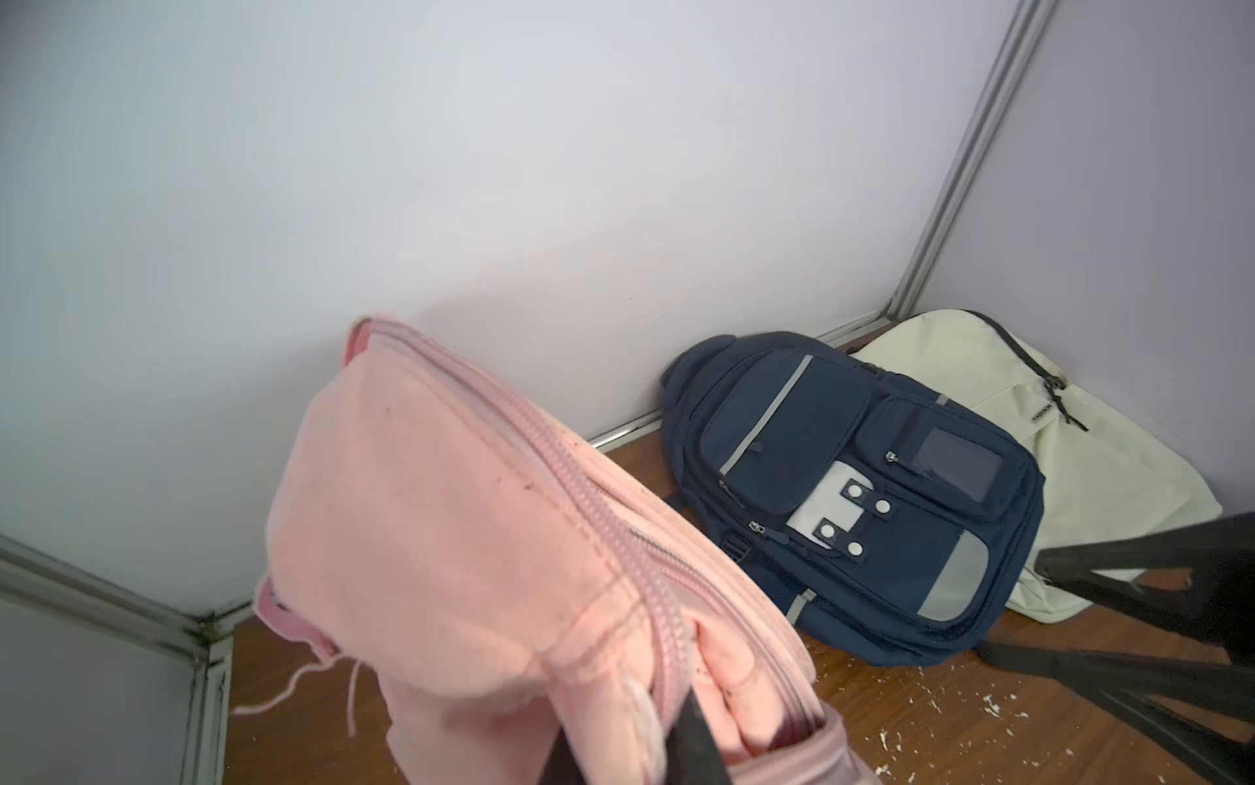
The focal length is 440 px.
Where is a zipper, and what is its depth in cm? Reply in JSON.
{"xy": [673, 625], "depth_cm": 7.5}
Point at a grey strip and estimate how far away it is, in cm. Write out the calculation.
Position in the image: (808, 358)
Endpoints: (722, 474), (811, 355)
Span in pixels = sqrt((811 - 722)^2 + (474 - 355)^2) = 149 px
Actual span ≈ 20.1 cm
Distance from the camera = focal length * actual span / span in pixels = 440 * 20.1 / 149 = 59.4 cm
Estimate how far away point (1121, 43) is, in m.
0.474
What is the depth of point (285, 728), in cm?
46.1
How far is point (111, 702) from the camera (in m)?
0.442
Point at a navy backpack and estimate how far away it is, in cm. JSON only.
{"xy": [865, 494], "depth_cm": 49.3}
